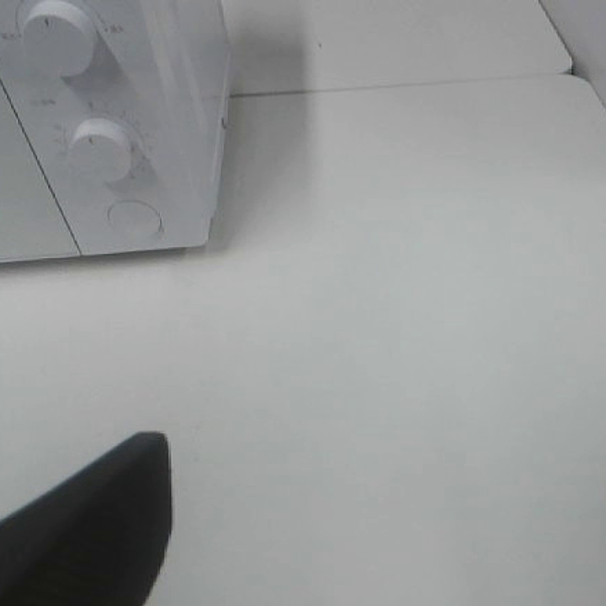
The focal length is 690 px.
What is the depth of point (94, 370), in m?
0.450
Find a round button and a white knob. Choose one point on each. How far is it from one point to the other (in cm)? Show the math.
Round button: pixel (134, 220), depth ≈ 49.2 cm
White knob: pixel (61, 35), depth ≈ 38.2 cm
Difference across the image ≈ 8.7 cm
Depth difference = 49.2 − 38.2 = 11.0 cm
Straight-line distance = √(difference across the image² + depth difference²) = √(8.7² + 11.0²) = 14.0 cm
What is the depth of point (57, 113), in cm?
43.0
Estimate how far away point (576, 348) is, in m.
0.453
